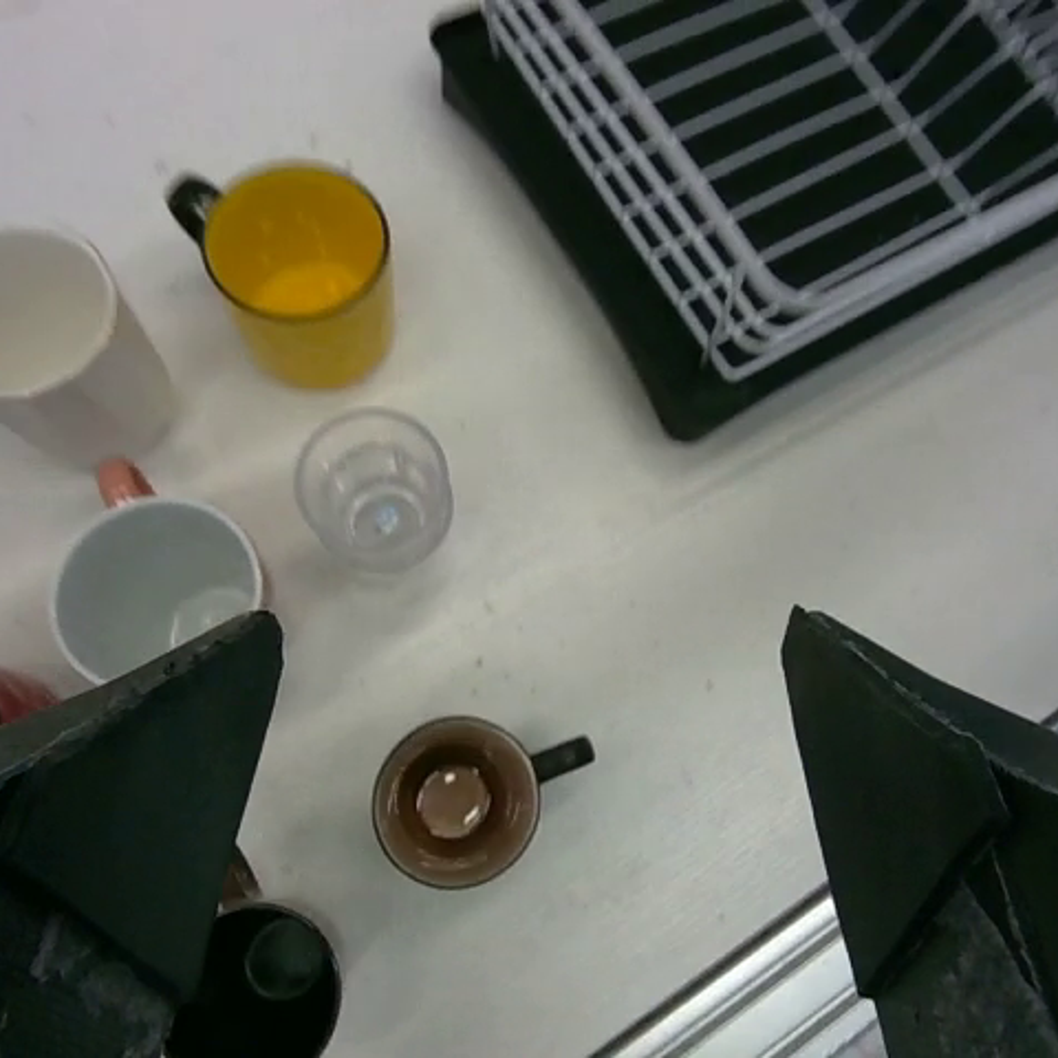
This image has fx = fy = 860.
Q1. In a mirror-image copy of this picture, where would the handle at <569, 754> be relative to the yellow mug at <296, 236>: left or right?
A1. Left

Q2. From the camera's view, would pushing the handle at <569, 754> on its right side make it slide toward the yellow mug at <296, 236>?
A2. Yes

